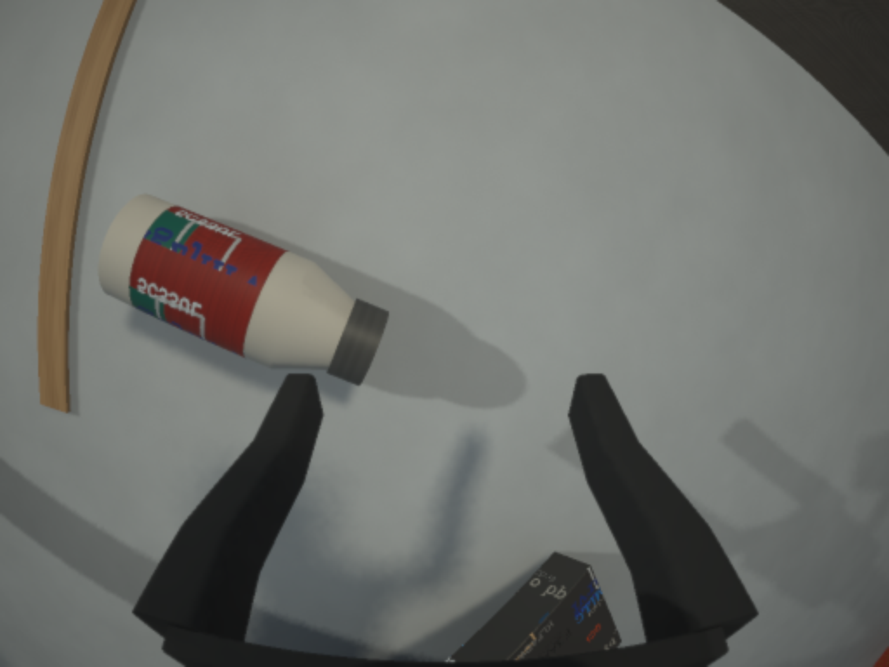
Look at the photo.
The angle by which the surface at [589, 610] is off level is 29 degrees.
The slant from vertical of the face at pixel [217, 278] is 73 degrees.
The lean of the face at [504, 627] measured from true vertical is 0 degrees.
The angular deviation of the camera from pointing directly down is 14 degrees.
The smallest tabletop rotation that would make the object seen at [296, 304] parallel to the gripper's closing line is 24 degrees.
